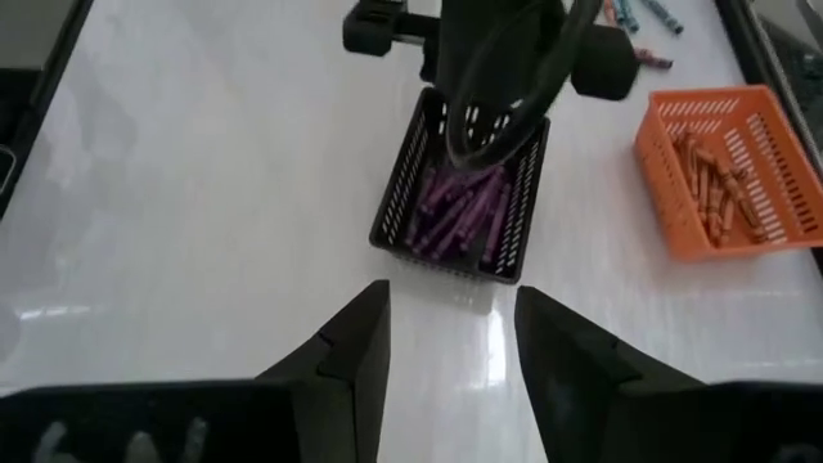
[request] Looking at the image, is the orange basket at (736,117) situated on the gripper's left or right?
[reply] right
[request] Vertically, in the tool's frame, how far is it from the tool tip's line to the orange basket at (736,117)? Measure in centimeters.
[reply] 2.1cm up
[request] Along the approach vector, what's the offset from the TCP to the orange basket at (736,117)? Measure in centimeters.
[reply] 31.0cm
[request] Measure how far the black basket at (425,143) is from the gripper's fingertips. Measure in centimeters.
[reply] 29.7cm
